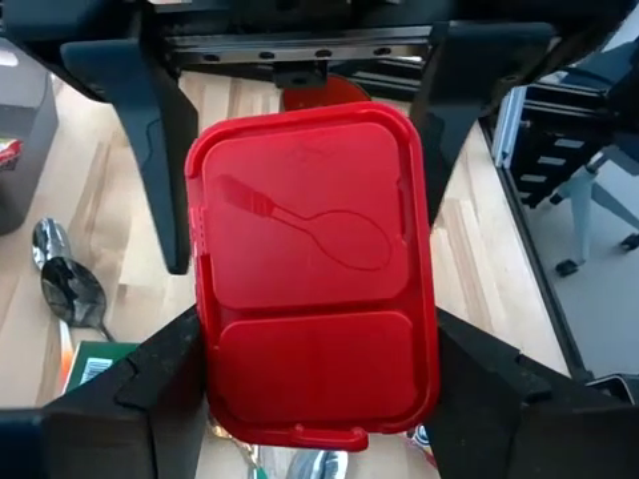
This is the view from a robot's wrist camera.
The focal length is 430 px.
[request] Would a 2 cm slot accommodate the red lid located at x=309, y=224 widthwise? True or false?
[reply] false
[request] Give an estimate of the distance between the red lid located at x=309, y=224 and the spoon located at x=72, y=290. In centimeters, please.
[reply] 33.8 cm
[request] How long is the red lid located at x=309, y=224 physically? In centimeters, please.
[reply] 6.6 cm
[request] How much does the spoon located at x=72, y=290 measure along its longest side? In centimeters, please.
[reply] 7.7 cm
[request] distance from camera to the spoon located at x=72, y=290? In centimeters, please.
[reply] 36.9 cm
